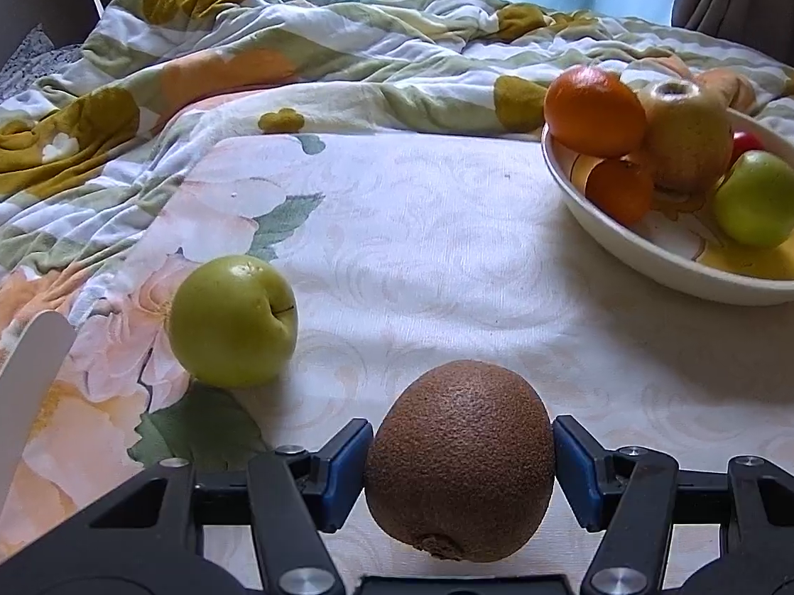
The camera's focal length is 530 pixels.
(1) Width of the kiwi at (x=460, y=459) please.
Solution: Just about 4.6 cm.
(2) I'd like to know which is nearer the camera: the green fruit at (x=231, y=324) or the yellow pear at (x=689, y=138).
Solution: It's the green fruit.
